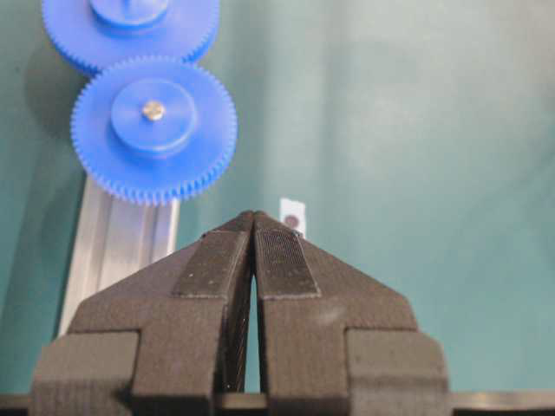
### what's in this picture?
a dark gripper with its jaws together is over a greenish surface, with two blue gears next to each other at the upper left.

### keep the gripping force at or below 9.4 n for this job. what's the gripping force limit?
9.4 n

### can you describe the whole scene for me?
two blue toothed gears sit side by side at the upper left, and one has a brass-coloured piece at its centre. a silver metal bar runs below them on a green-teal surface, with a small white piece with a dark spot near the middle. the dark gripper jaws reach in from the bottom of the view.

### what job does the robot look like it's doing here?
putting gears together

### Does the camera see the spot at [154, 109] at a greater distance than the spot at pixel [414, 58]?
no

